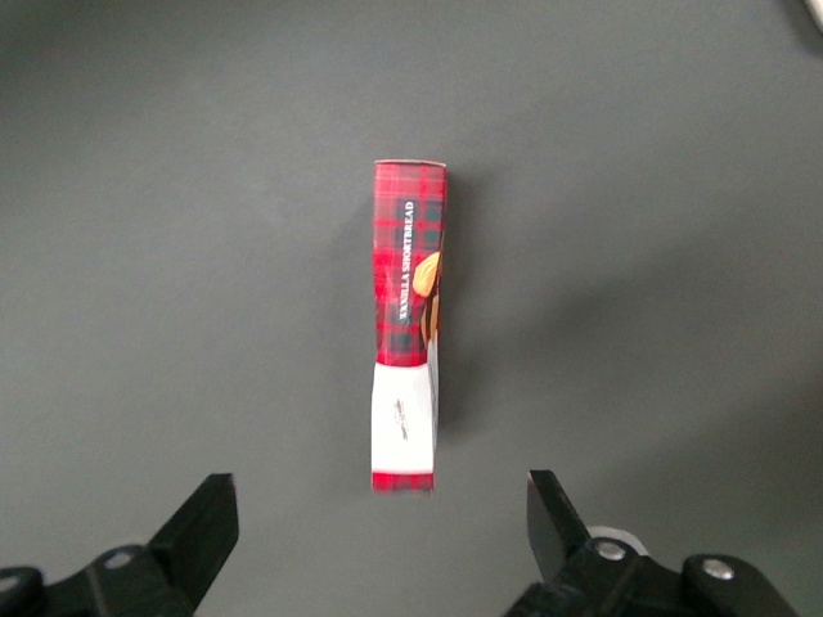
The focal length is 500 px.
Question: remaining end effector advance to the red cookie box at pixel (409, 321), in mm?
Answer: 132 millimeters from the fingertips.

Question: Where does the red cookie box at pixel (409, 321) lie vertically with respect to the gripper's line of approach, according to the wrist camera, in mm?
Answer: I'd say 27 millimeters up.

